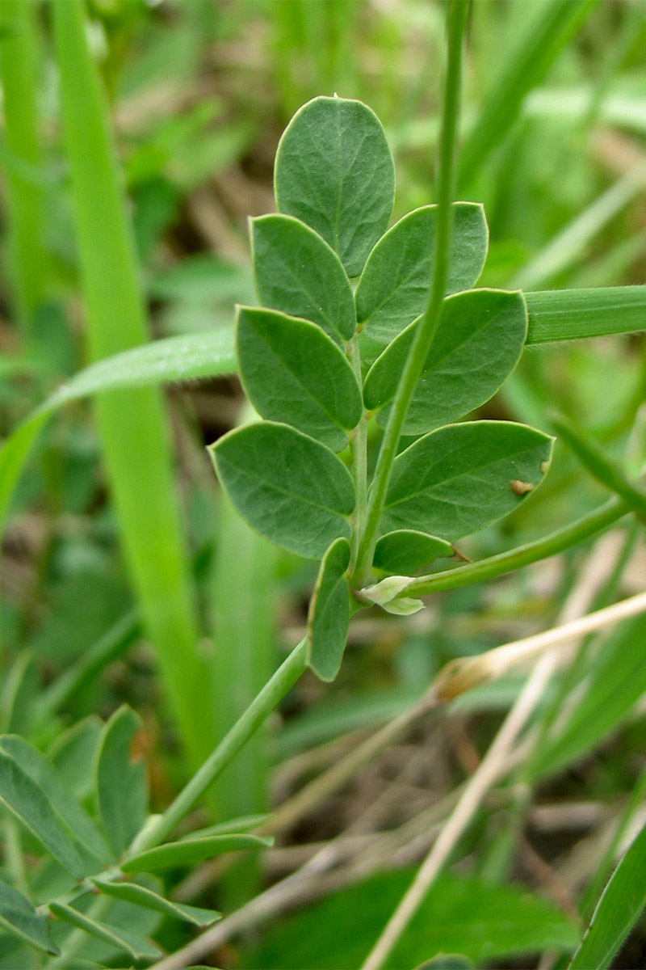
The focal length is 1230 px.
How far away does the green leaflet at pixel column 336, row 176 sit from the point where this was shot?
A. 0.04m
B. 0.06m
C. 0.13m
D. 0.09m
D
